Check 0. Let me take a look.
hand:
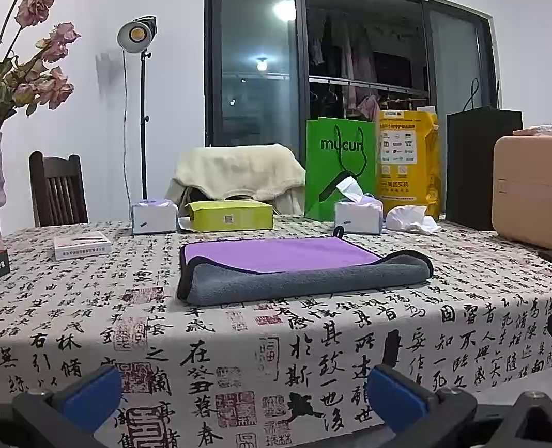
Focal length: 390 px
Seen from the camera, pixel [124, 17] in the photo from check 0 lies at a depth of 2.08 m.
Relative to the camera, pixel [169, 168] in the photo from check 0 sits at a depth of 2.24 m.
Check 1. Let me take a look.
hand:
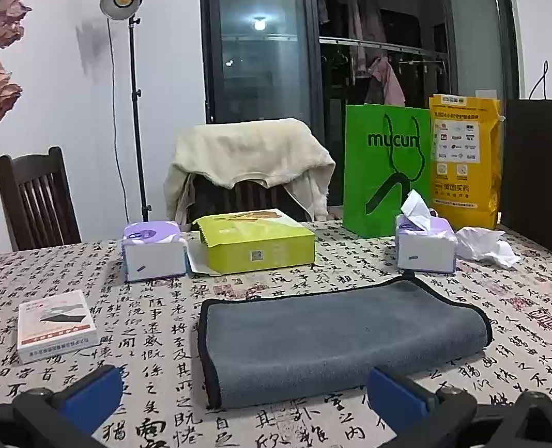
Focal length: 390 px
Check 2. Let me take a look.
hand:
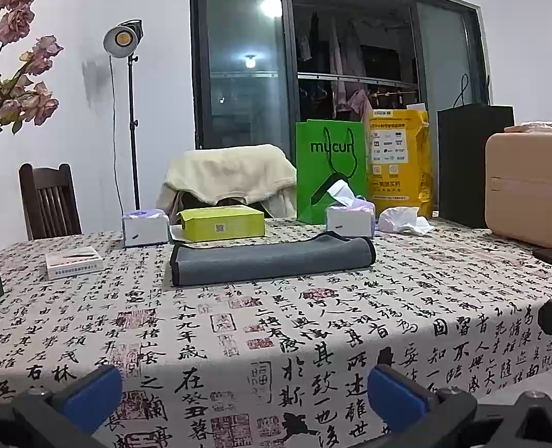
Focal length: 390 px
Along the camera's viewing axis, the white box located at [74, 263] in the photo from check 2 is 0.57 m out.
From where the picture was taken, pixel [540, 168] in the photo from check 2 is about 0.64 m away.
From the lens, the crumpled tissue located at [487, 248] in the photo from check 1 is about 0.63 m away.
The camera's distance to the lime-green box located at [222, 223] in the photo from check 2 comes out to 0.82 m.
